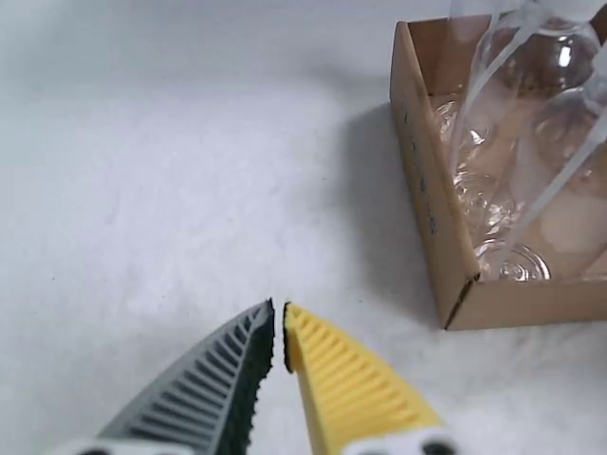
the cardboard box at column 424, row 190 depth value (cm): 23
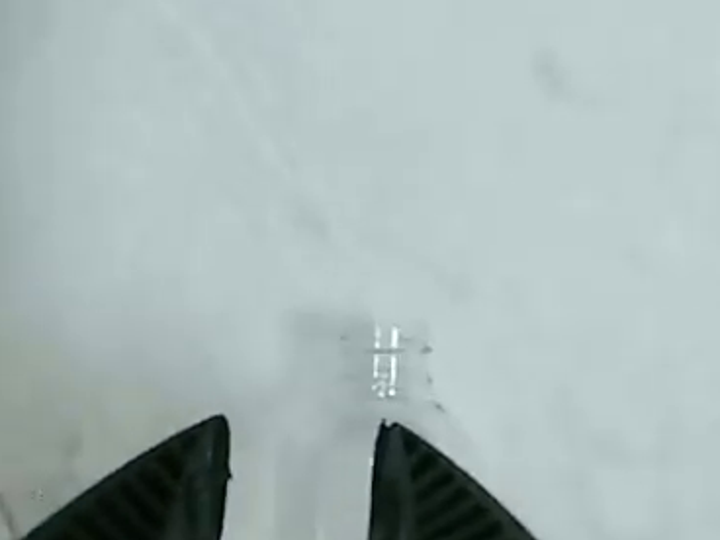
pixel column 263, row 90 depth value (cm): 21
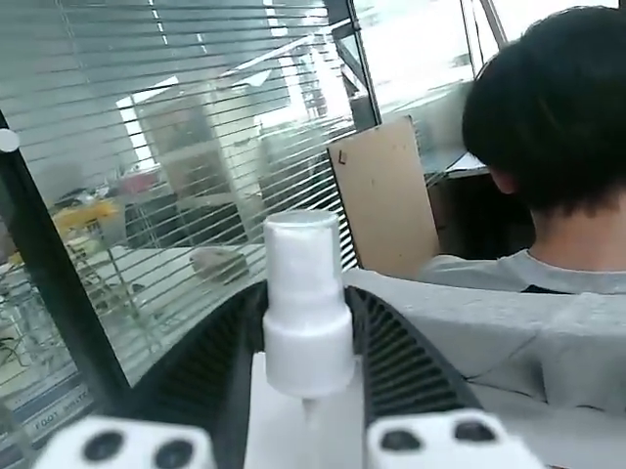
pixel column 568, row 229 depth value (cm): 44
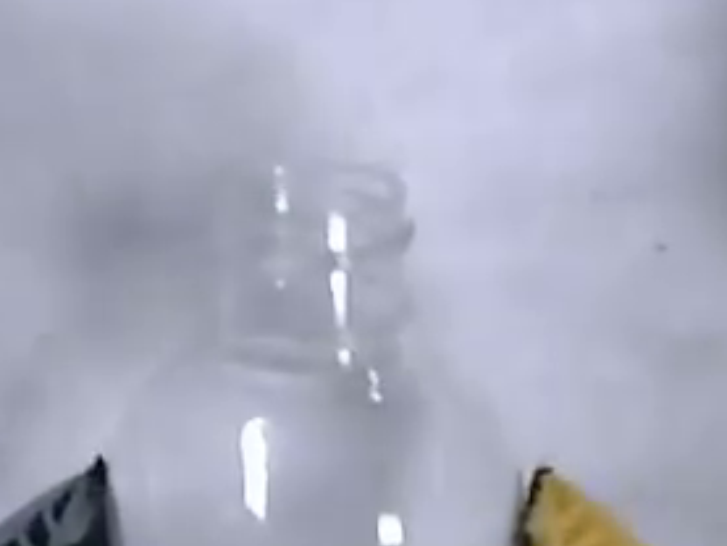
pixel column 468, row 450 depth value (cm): 13
